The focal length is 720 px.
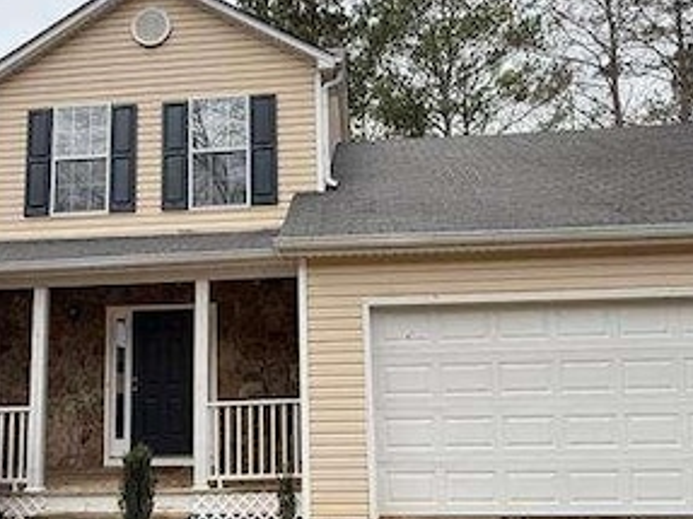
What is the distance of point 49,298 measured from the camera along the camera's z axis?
8.24 metres

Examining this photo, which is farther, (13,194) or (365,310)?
(13,194)

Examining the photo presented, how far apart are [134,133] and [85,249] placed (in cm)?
176

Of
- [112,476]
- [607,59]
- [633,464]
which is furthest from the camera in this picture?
[607,59]

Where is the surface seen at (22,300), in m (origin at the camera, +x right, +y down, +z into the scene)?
(-4.23, 0.55, 9.18)

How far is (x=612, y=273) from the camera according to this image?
7.02 metres

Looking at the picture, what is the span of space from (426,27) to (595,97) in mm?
4448

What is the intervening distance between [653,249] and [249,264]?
3979 millimetres

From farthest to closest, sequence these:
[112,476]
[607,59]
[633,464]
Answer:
[607,59] → [112,476] → [633,464]

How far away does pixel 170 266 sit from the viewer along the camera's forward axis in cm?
755

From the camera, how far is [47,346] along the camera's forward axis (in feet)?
26.4

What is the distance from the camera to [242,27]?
362 inches

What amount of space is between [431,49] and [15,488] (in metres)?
14.2

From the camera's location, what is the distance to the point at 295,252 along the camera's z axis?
7.08 meters

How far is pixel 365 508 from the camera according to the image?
6719 millimetres

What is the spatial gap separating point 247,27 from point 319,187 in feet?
7.47

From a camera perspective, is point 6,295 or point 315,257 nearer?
point 315,257

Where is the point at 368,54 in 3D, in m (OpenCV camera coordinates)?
(0.51, -5.18, 18.65)

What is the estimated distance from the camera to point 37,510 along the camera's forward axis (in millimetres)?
7153

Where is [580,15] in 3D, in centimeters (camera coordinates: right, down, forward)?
(500, -520, 1598)

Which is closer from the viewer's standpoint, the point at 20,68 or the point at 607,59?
the point at 20,68

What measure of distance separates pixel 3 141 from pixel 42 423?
3797 mm

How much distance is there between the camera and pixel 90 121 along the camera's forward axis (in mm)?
9092
